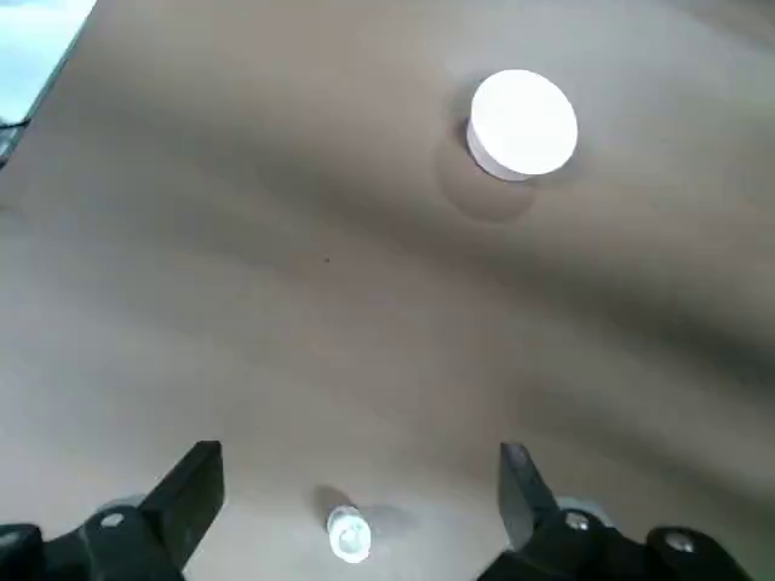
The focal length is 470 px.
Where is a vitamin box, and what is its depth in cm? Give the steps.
Position in the image: (349, 533)
Endpoints: (328, 534), (371, 534)
Size in pixels = 371 - 328 = 43 px
True size ≈ 3.6 cm
Depth = focal length · true size / size in pixels = 470 · 3.6 / 43 = 39.3 cm
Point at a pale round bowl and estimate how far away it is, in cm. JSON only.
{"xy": [521, 125], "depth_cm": 48.9}
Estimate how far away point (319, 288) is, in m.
0.455
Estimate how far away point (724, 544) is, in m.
0.499
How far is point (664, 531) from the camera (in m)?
0.093
